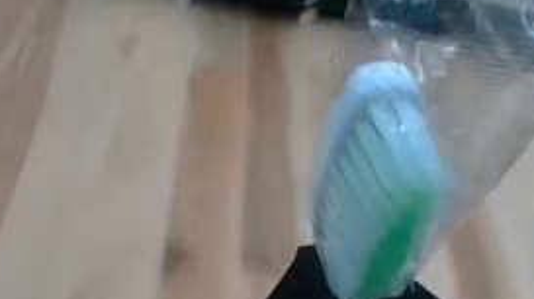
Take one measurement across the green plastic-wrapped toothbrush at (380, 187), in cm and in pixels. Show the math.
Physical size ≈ 1.8 cm
Opposite edges: (320, 176), (445, 200)
Size in the image = sqrt((445 - 320)^2 + (200 - 176)^2) = 127 px
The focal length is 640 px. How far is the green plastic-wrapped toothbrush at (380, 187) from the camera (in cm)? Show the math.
Distance from the camera = focal length * physical size / size in the image = 640 * 1.8 / 127 = 9.1 cm
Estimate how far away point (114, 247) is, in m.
0.34
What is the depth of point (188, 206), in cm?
37.9
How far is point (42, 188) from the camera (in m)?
0.36
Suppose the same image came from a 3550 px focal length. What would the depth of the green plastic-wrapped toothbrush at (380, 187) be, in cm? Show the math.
Distance from the camera = focal length * physical size / size in the image = 3550 * 1.8 / 127 = 50.3 cm
